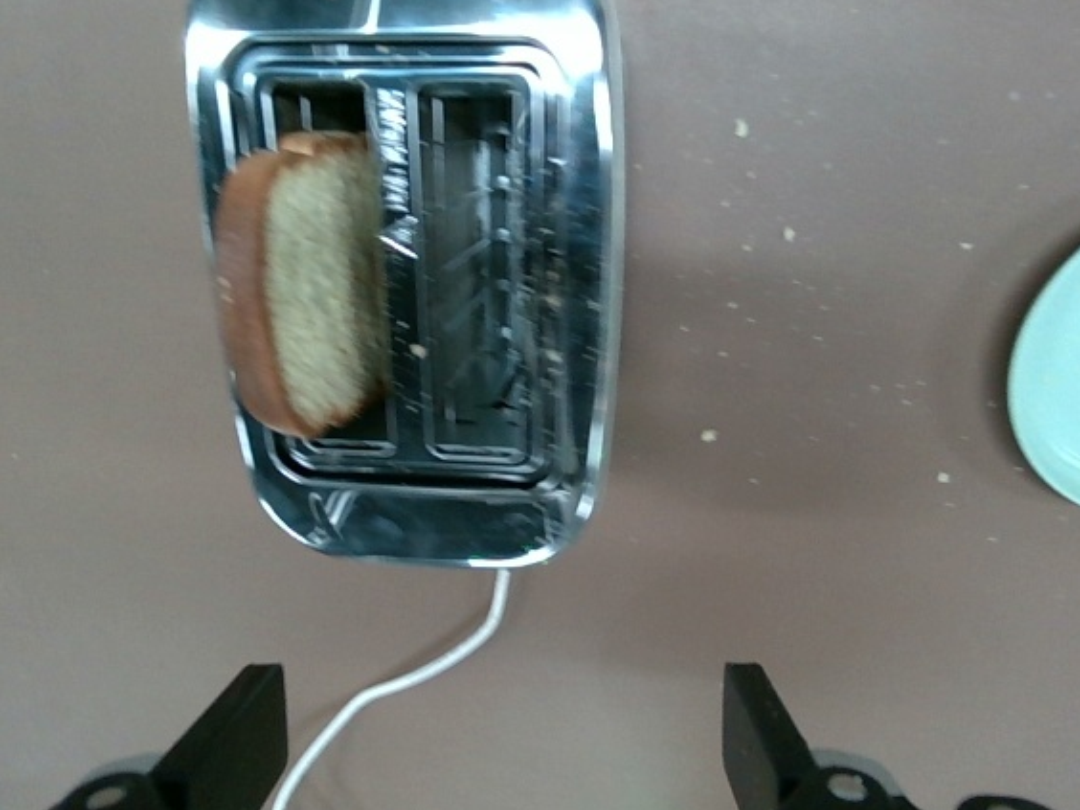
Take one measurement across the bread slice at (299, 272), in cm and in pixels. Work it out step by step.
True span: about 10.5 cm
Edges: (292, 135), (309, 437)
Span in the image = sqrt((309 - 292)^2 + (437 - 135)^2) = 302 px
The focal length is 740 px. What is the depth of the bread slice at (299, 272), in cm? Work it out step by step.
Distance = focal length * true span / span in the image = 740 * 10.5 / 302 = 25.7 cm
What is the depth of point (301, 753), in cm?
60.2
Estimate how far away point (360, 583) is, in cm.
54.0
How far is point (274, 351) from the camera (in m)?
0.24
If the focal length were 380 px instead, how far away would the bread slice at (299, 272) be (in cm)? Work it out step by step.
Distance = focal length * true span / span in the image = 380 * 10.5 / 302 = 13.2 cm
